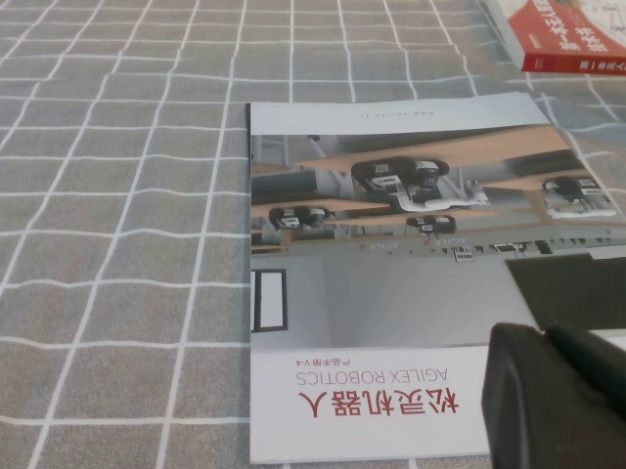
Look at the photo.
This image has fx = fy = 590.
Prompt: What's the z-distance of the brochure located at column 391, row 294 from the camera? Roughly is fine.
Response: 29 cm

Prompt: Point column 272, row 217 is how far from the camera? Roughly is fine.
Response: 34 cm

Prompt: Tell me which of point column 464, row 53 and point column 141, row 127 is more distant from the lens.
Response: point column 464, row 53

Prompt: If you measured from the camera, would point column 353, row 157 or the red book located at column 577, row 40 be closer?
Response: point column 353, row 157

